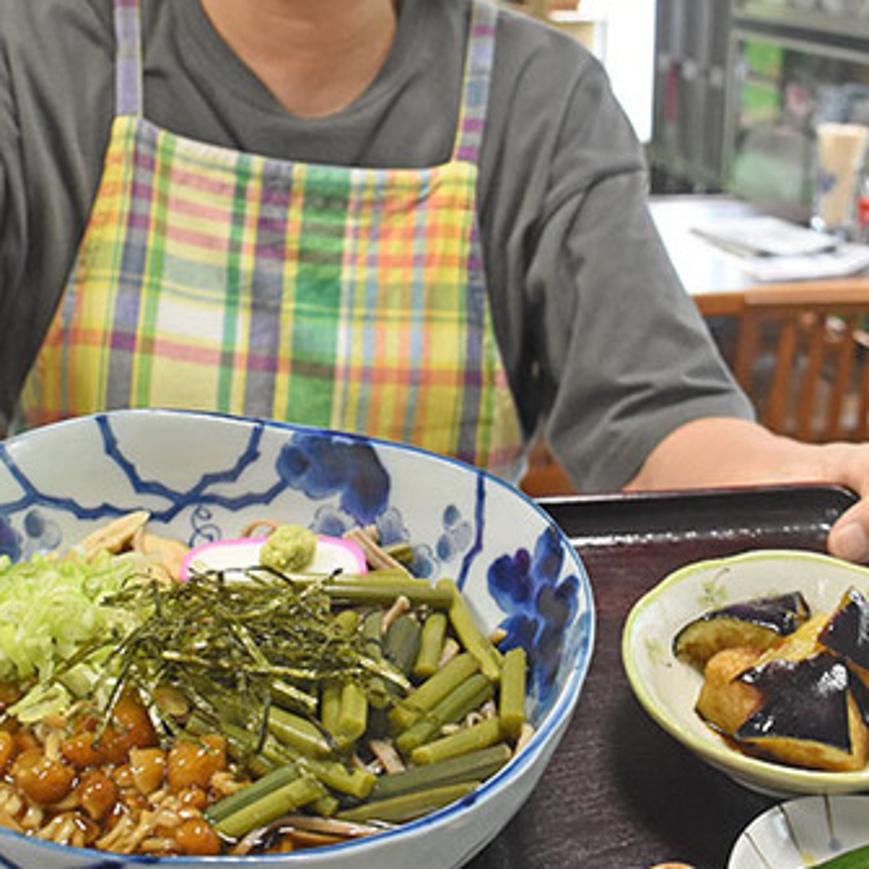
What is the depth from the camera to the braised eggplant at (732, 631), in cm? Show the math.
Opposite edges: (672, 649), (809, 611)
Actual size across the view: about 10.0 cm
Size in pixels = sqrt((809 - 672)^2 + (649 - 611)^2) = 142 px
Focal length: about 1400 px
Depth = focal length * actual size / size in pixels = 1400 * 10.0 / 142 = 98.6 cm
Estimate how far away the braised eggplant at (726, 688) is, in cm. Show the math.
Opposite edges: (729, 648), (729, 740)
Actual size across the view: about 5.9 cm
Size in pixels = 740 - 648 = 92 px
Depth = focal length * actual size / size in pixels = 1400 * 5.9 / 92 = 89.8 cm
